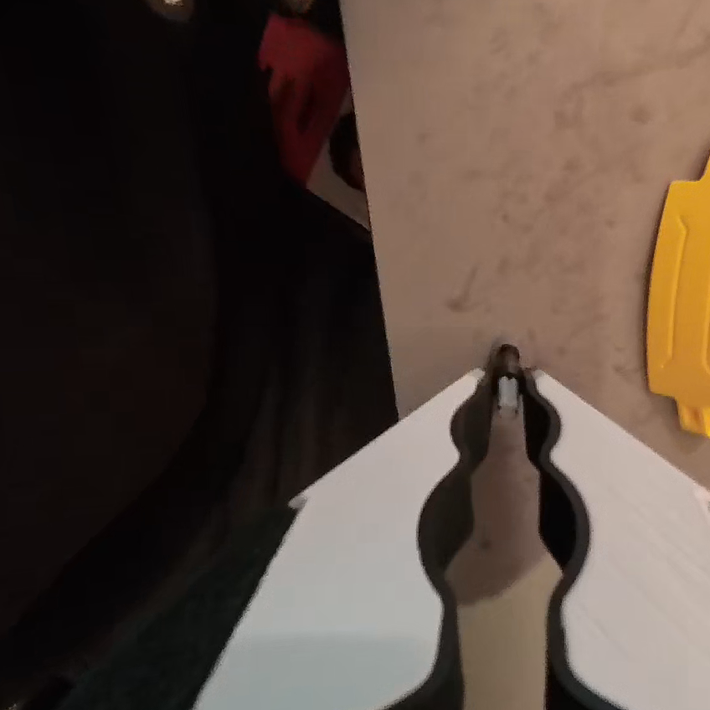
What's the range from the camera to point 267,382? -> Around 27.9 cm.
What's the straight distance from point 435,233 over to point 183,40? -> Around 10.8 cm.
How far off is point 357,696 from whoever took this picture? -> Around 6.7 cm.
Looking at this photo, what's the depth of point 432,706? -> Around 6.6 cm.
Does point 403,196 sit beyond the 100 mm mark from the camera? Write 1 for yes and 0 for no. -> 1
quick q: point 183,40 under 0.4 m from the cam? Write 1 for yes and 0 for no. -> 1
